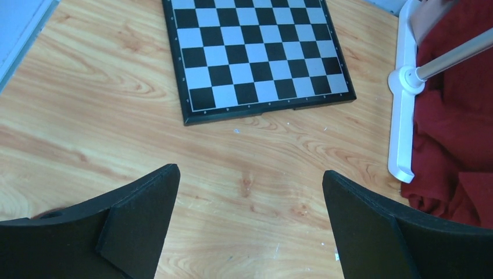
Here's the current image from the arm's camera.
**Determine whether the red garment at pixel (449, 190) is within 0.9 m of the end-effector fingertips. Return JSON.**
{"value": true}

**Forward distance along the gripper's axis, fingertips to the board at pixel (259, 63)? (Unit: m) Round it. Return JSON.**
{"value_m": 0.25}

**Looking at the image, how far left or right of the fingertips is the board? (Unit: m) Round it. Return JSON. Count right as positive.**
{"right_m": 0.01}

